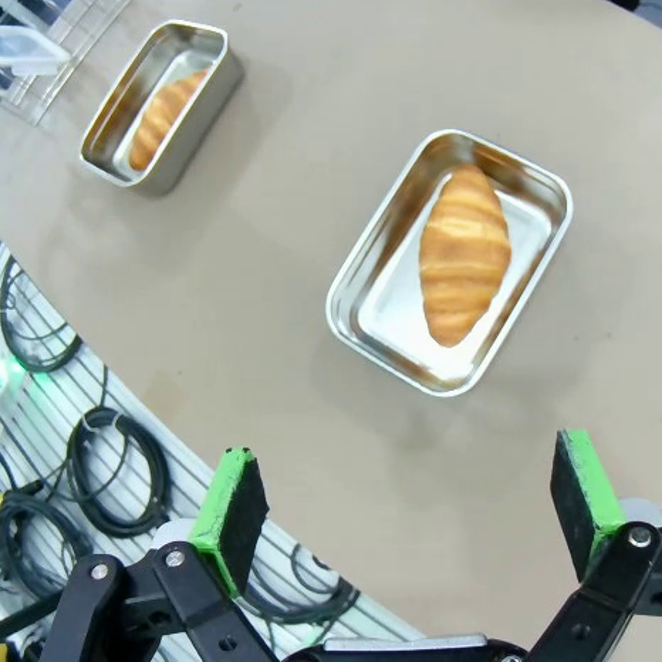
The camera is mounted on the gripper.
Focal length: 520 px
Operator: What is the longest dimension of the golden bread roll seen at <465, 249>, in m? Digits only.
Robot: 0.125
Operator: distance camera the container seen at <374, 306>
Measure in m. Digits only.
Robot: 0.430
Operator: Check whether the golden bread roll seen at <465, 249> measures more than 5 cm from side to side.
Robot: yes
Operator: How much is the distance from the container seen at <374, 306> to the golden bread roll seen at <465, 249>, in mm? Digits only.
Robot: 98
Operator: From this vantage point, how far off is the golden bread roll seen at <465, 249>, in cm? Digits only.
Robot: 37.1
